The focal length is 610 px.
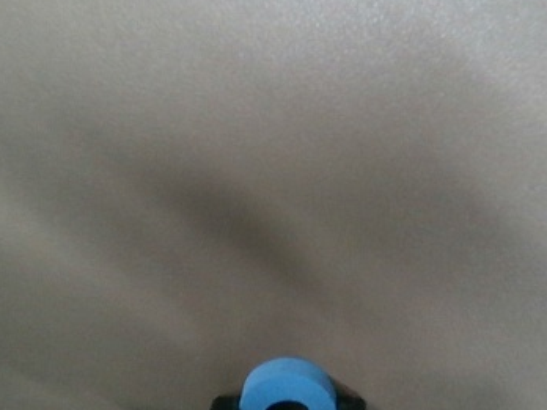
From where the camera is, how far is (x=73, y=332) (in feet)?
0.512

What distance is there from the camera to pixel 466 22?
0.127 meters

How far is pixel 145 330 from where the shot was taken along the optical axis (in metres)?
0.154

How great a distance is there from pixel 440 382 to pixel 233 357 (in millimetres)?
52

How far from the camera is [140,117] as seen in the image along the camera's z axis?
5.52 inches

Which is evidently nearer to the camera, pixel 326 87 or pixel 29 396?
pixel 326 87

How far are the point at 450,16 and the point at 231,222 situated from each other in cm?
6.7

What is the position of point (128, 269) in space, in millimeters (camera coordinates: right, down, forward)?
(-35, 16, 150)

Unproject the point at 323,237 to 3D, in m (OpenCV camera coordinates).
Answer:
(0.012, 0.008, 0.143)

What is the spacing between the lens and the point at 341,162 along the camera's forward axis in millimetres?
138

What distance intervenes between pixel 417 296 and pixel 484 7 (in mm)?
68

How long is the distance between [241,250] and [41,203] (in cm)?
4.8

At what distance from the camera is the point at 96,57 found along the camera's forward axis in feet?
0.452

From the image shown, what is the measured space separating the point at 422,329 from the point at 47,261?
92 millimetres

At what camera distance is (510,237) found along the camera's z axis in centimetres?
13.9

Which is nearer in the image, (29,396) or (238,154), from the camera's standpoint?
(238,154)

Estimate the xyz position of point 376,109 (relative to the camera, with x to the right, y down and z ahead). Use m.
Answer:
(0.023, -0.021, 0.134)

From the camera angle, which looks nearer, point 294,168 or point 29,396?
point 294,168

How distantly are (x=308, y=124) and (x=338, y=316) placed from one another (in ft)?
0.155

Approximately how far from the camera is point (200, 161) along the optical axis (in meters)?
0.141

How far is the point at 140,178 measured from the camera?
14.4 centimetres
